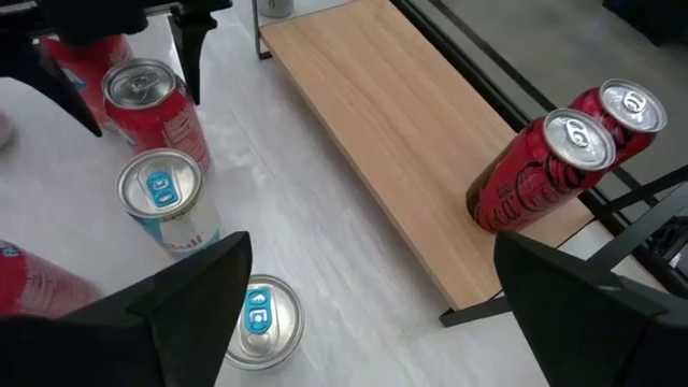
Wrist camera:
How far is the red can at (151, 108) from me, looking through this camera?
Approximately 27.3 centimeters.
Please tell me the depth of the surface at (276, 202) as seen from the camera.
The camera is 38.4 centimeters from the surface at (276, 202).
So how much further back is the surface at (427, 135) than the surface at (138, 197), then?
Approximately 17.3 centimeters.
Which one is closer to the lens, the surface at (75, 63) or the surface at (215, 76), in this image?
Looks like the surface at (75, 63).
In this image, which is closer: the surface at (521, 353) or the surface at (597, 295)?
The surface at (597, 295), it seems.
